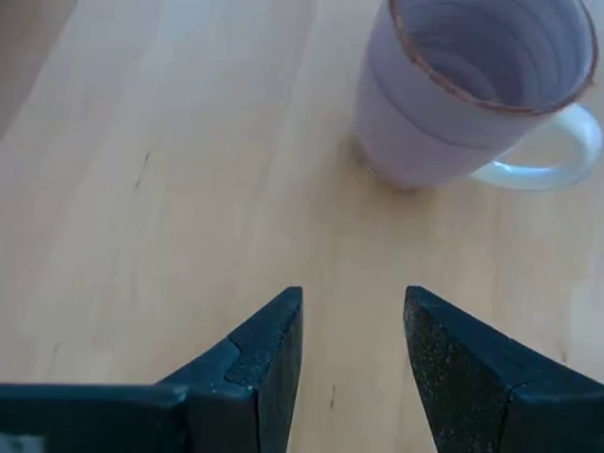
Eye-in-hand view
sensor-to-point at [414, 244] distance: 23.1 centimetres
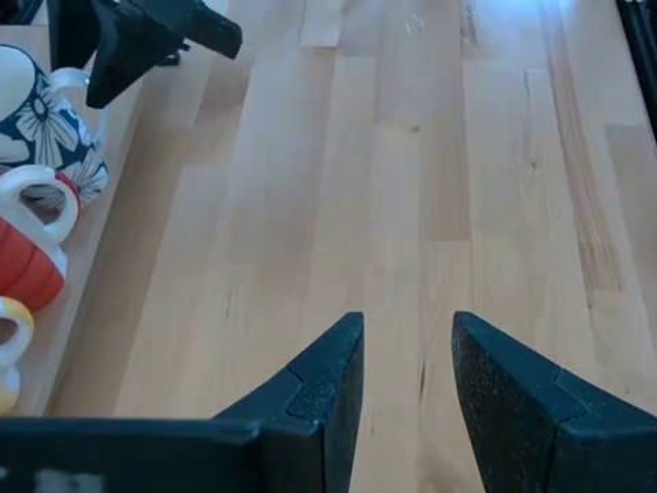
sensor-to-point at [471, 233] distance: 39.3 centimetres
